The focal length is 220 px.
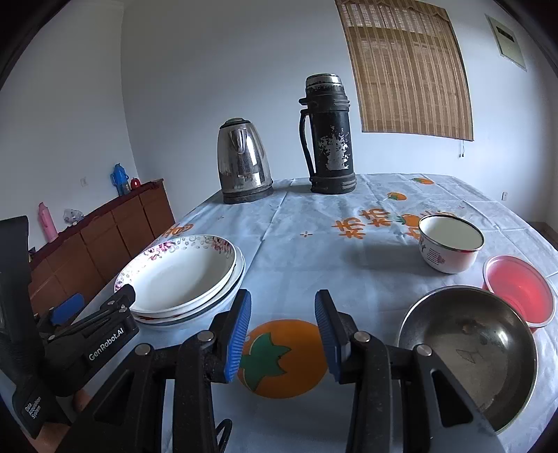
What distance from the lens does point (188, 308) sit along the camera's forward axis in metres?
0.186

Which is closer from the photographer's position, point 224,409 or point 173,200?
point 224,409

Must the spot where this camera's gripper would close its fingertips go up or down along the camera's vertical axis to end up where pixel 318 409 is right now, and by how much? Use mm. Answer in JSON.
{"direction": "down", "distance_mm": 94}

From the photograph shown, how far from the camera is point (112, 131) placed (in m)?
1.702

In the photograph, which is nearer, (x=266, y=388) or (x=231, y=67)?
(x=266, y=388)

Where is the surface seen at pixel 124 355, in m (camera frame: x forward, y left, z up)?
(0.175, 0.186, -0.137)

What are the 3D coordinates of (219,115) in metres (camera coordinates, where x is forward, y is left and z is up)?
(1.698, 0.574, 1.157)

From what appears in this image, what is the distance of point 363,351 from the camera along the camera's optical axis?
6.8 centimetres

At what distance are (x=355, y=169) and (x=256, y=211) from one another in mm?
1486

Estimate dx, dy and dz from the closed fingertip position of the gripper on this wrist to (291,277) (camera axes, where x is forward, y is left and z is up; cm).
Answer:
(15.1, -1.2, -1.3)

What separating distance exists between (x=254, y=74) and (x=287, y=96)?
37.0 centimetres

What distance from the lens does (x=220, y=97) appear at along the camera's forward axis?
1.602m

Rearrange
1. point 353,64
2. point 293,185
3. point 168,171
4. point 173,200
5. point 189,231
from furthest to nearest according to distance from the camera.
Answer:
point 173,200, point 168,171, point 353,64, point 293,185, point 189,231

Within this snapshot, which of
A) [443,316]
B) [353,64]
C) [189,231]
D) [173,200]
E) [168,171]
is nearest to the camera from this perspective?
[443,316]

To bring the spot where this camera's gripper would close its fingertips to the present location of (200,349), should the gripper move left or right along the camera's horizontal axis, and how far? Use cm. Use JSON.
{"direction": "left", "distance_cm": 3.2}

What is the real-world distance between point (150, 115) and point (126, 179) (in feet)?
2.590

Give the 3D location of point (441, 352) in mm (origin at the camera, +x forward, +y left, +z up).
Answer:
(118, -129, -91)

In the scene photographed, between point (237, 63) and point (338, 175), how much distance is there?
1.749 meters

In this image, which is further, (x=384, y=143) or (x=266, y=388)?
(x=384, y=143)

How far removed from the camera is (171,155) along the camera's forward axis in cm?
199.8

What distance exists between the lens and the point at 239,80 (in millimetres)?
1496

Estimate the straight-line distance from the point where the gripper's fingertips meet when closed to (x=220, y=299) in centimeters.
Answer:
10.4

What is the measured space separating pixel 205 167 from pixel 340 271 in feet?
6.789

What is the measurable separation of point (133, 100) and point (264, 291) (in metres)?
2.880

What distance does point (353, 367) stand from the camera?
0.208ft

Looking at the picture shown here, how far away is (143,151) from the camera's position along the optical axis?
6.690ft

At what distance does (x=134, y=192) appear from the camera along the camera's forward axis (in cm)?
185.9
